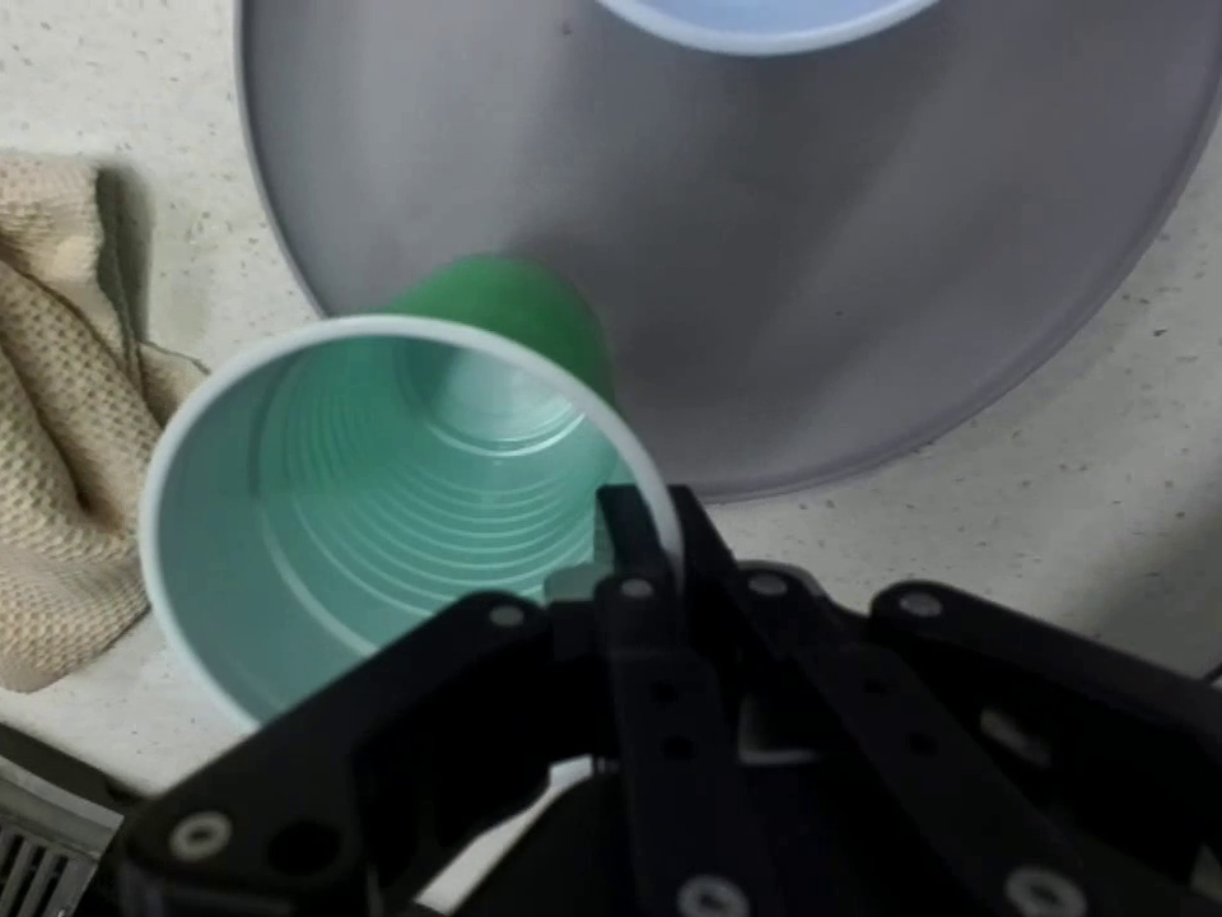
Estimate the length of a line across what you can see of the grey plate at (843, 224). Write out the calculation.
Actual size ~ 25.3 cm
Edge pixels: (285, 248), (1143, 248)
Apparent size = 1143 - 285 = 858 px
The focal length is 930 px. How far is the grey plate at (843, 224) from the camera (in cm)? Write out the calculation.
Distance from the camera = focal length * actual size / apparent size = 930 * 25.3 / 858 = 27.4 cm
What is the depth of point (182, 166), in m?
0.299
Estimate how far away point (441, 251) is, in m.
0.302
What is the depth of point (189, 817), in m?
0.086
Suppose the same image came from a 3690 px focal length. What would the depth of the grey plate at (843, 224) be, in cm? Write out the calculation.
Distance from the camera = focal length * actual size / apparent size = 3690 * 25.3 / 858 = 108.8 cm
